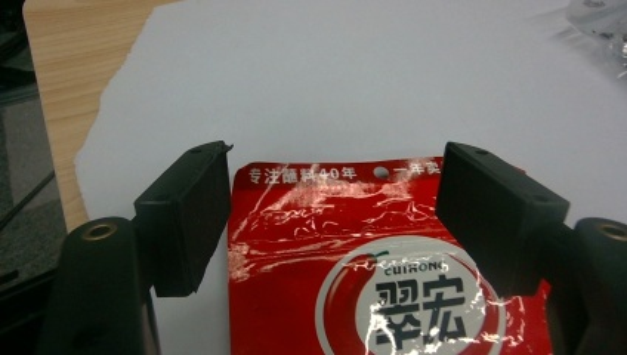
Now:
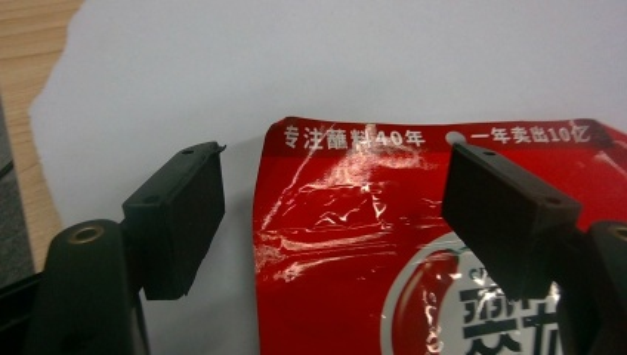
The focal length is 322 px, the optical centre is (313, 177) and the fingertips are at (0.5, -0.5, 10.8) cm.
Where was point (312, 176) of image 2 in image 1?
[271, 203]
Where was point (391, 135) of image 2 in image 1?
[330, 171]
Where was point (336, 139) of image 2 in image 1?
[289, 176]
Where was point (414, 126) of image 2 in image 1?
[349, 163]
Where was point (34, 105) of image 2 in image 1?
[77, 155]
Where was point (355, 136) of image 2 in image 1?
[303, 173]
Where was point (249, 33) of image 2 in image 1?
[231, 96]
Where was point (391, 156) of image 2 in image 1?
[330, 186]
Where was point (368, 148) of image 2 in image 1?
[313, 181]
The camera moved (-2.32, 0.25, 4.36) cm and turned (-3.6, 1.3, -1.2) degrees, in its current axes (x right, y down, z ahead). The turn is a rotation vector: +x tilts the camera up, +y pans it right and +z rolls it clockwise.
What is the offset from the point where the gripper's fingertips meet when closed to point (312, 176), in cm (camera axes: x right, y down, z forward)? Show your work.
Same point in image 1: (271, 203)
Lens distortion: small
Corrected for the turn = (271, 203) rotated by (3.6, -1.3, 1.2) degrees = (263, 182)
Shift in x = 263 - 312 = -49 px
Pixels from centre = 263 - 313 = -50 px
Depth = (focal length * move right - pixels from centre * move ahead) / shift = (322 * (-2.32) - (-50) * 4.36) / (-49) = (-747.04 - (-218)) / (-49) = -529.04 / (-49) = 10.8 cm
Right of the camera = (x - centre x) * depth / focal length = (312 - 313) * 10.8 / 322 = 0.0 cm
Down from the camera = (y - centre y) * depth / focal length = (176 - 177) * 10.8 / 322 = 0.0 cm
Offset = (right, down, depth) - fingertips = (0.0, 0.0, 10.8) - (0.5, -0.5, 10.8) = (-0.5, 0.5, 0.0) cm
Is that point where the fingertips would close? yes
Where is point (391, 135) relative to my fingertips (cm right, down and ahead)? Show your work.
Same point in image 1: (330, 171)
Lens distortion: small
Corrected for the turn = (330, 171) rotated by (3.6, -1.3, 1.2) degrees = (323, 151)
Shift in x = 323 - 391 = -68 px
Pixels from centre = 323 - 313 = 10 px
Depth = (focal length * move right - pixels from centre * move ahead) / shift = (322 * (-2.32) - 10 * 4.36) / (-68) = (-747.04 - 43.6) / (-68) = -790.64 / (-68) = 11.6 cm
Right of the camera = (x - centre x) * depth / focal length = (391 - 313) * 11.6 / 322 = 2.8 cm
Down from the camera = (y - centre y) * depth / focal length = (135 - 177) * 11.6 / 322 = -1.5 cm
Offset = (right, down, depth) - fingertips = (2.8, -1.5, 11.6) - (0.5, -0.5, 10.8) = (2.3, -1.0, 0.8) cm
Is that point where the fingertips would close? maybe
